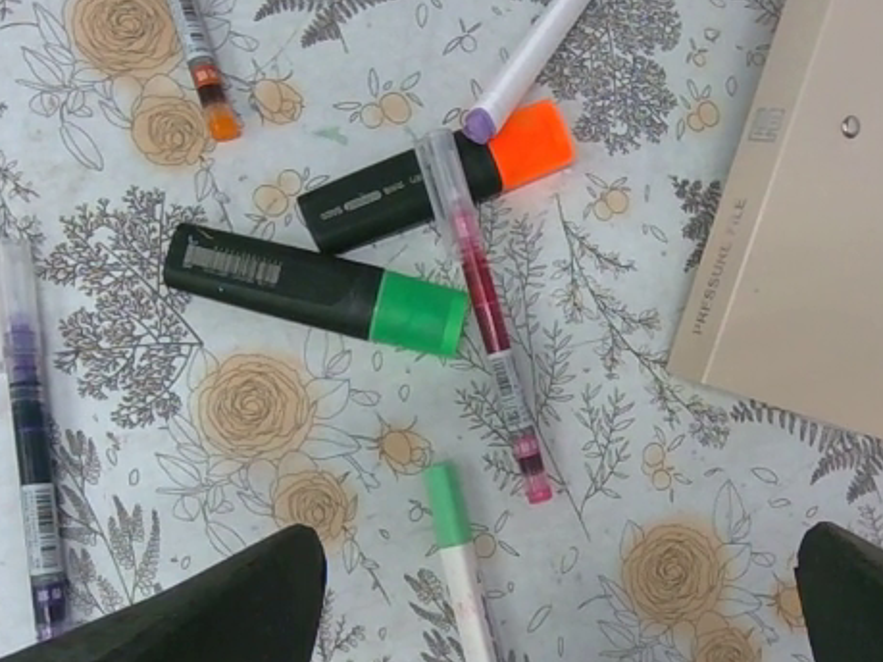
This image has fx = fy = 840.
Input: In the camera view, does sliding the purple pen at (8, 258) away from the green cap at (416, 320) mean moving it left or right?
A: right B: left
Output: B: left
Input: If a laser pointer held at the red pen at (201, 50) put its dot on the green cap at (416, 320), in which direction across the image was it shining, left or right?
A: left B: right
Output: B: right
